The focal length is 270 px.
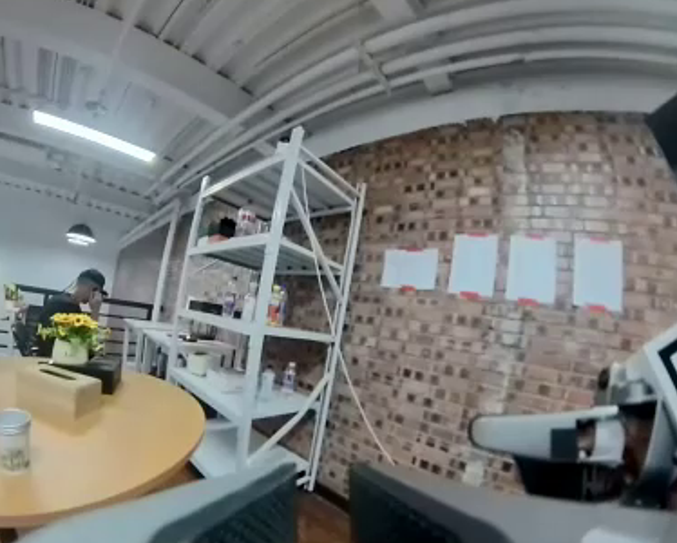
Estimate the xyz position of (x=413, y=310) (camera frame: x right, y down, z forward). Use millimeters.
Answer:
(354, 175, 1263)

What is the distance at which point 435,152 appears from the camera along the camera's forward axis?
1422mm

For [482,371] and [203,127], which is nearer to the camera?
[482,371]

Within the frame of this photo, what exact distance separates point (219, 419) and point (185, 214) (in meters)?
2.694

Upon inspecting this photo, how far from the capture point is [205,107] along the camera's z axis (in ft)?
5.916

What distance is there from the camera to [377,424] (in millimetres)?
1185

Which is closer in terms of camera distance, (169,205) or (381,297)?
(381,297)

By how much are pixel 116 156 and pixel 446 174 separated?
339.3 centimetres

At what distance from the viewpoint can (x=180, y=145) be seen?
8.694 ft

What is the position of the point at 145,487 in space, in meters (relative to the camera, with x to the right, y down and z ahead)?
(-0.312, 0.341, 0.287)

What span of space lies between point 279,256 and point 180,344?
923mm

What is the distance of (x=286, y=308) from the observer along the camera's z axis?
175.0 centimetres

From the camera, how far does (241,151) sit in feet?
7.455

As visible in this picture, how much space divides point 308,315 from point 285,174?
2.722ft

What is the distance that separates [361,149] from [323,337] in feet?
3.946

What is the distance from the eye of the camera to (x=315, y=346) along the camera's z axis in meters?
1.536

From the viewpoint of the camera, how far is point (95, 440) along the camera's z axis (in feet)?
1.131

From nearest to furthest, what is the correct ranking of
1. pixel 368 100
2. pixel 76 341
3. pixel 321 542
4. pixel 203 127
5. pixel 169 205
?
pixel 76 341
pixel 321 542
pixel 368 100
pixel 203 127
pixel 169 205

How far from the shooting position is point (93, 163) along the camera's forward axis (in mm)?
2619

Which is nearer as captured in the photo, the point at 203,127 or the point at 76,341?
the point at 76,341

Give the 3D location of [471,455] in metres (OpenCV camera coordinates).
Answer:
(0.573, 0.725, 0.915)

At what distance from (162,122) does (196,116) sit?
1.297 ft

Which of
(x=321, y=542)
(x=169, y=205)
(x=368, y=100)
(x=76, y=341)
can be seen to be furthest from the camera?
(x=169, y=205)
